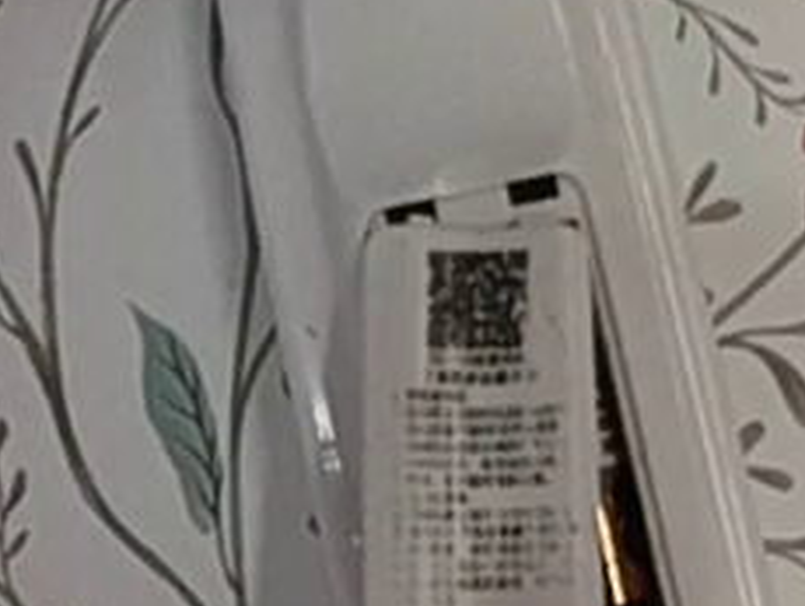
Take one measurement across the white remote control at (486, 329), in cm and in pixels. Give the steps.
True size ≈ 4.7 cm
Opposite edges: (283, 375), (693, 283)
Size in the image = √((693 - 283)² + (375 - 283)²) = 420 px
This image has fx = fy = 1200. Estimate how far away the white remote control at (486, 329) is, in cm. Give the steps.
Depth = focal length × true size / size in the image = 1200 × 4.7 / 420 = 13.4 cm
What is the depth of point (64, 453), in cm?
14.3
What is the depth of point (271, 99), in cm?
13.3
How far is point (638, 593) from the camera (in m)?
0.123
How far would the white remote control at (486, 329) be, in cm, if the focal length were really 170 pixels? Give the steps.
Depth = focal length × true size / size in the image = 170 × 4.7 / 420 = 1.9 cm
